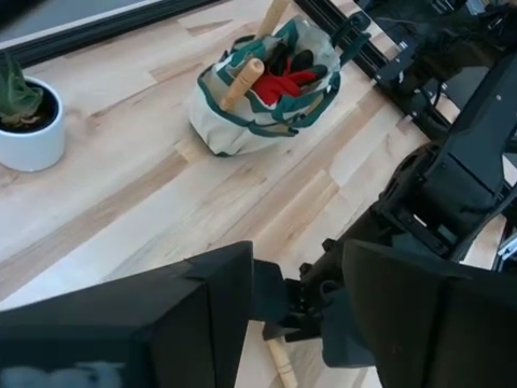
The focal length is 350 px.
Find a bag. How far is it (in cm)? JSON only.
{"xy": [238, 130], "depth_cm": 43.3}
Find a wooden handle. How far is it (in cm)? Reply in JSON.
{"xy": [252, 70], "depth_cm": 33.3}
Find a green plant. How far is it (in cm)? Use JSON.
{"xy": [15, 98], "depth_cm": 33.9}
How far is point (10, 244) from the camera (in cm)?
35.8
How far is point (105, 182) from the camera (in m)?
0.43
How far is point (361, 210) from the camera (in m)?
0.59
